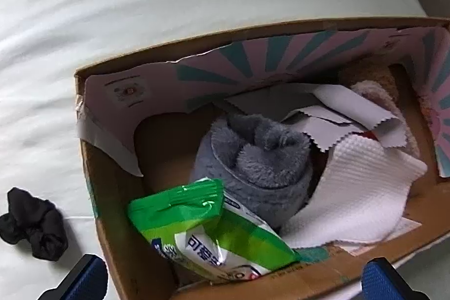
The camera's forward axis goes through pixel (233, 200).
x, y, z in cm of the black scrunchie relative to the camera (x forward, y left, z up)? [21.0, 16.8, -3.1]
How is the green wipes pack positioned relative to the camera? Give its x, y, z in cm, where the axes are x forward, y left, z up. [15.7, 1.7, -2.4]
